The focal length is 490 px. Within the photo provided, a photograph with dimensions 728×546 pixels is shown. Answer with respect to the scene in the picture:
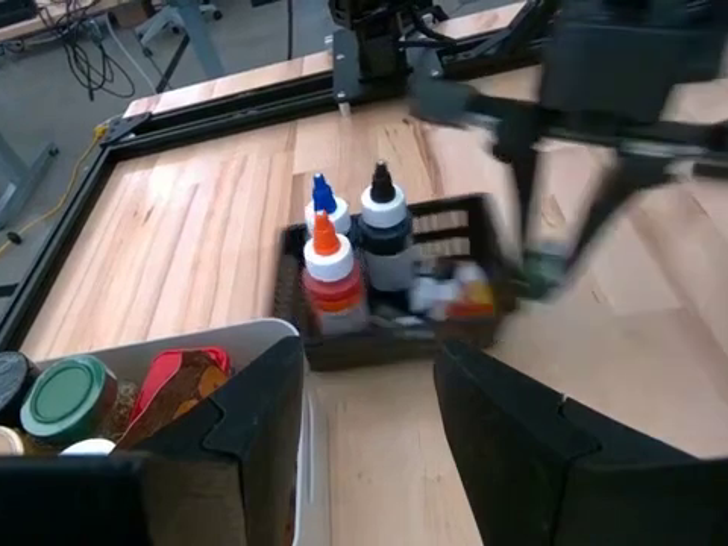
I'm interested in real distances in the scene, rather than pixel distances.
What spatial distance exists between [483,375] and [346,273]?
0.20 m

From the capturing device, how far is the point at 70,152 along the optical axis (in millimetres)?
2638

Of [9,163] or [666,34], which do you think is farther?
[9,163]

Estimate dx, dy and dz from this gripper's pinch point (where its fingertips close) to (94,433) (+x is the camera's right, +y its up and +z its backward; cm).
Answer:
(-12.8, -5.5, -11.0)

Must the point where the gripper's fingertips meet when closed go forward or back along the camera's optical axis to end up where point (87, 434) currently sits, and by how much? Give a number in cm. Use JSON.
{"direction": "forward", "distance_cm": 10.8}

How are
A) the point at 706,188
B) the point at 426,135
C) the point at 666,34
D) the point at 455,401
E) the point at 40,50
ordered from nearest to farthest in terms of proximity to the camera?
the point at 455,401
the point at 666,34
the point at 706,188
the point at 426,135
the point at 40,50

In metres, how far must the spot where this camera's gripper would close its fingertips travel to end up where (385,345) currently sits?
0.20

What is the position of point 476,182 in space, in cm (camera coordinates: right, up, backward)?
(10.0, 8.1, -44.8)

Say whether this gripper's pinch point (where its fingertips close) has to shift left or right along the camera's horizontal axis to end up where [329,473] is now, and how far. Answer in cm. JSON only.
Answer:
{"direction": "left", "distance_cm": 2.2}

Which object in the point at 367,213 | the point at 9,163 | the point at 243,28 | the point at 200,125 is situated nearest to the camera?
the point at 367,213

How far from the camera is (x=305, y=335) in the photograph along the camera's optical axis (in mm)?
312

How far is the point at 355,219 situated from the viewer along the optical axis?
1.050 ft

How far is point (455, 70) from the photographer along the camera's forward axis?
0.57 m

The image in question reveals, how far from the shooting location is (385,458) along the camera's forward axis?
11.41 inches

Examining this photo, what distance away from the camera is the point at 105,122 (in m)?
2.81

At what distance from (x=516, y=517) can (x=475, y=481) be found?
0.01 meters

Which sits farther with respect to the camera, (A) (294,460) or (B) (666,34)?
(B) (666,34)

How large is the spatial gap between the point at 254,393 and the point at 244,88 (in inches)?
26.64

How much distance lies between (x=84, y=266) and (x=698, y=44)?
1.664 feet

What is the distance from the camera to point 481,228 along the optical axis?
13.74 inches

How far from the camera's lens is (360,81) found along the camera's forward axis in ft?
1.90

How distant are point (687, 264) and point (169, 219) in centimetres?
45.7

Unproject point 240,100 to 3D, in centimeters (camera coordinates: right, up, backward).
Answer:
(-16.2, 22.5, -63.1)

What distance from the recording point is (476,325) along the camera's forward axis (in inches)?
11.67

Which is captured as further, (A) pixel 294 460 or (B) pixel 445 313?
(B) pixel 445 313

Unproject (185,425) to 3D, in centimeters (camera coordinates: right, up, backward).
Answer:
(-2.4, -2.1, -6.5)

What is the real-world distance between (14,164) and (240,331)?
9.272 ft
